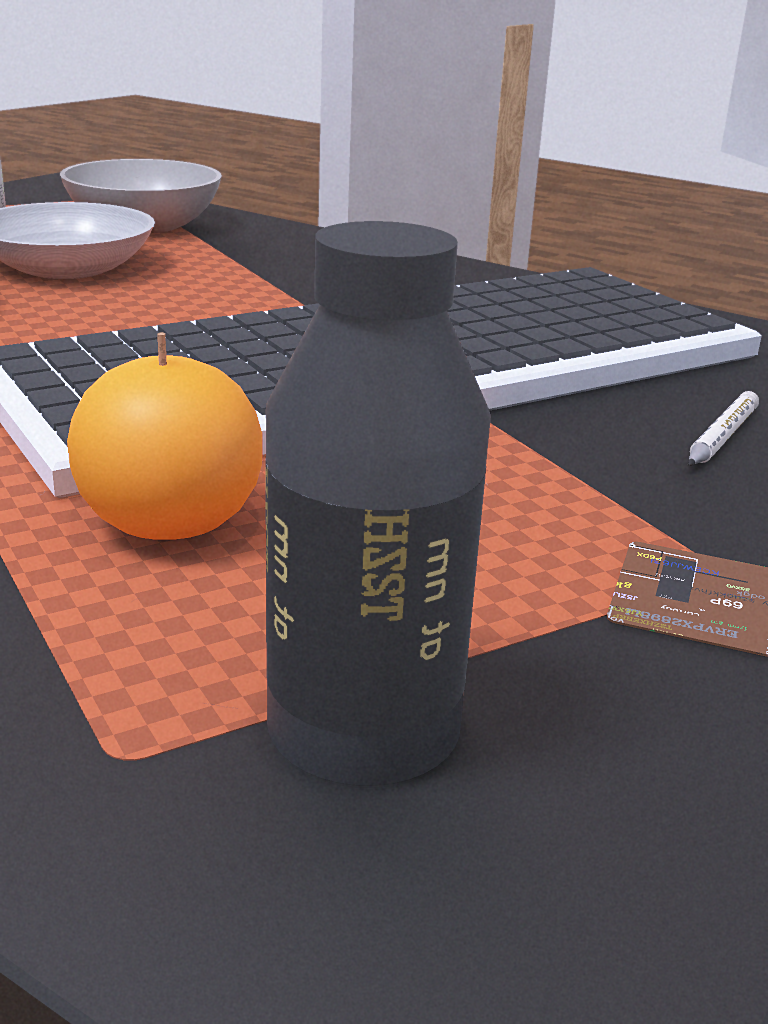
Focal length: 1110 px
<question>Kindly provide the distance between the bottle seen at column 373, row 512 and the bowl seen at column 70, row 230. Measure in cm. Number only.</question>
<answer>51.4</answer>
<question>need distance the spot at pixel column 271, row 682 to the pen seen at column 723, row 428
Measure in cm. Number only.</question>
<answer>26.1</answer>
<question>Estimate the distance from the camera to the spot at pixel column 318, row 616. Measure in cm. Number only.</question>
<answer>25.2</answer>
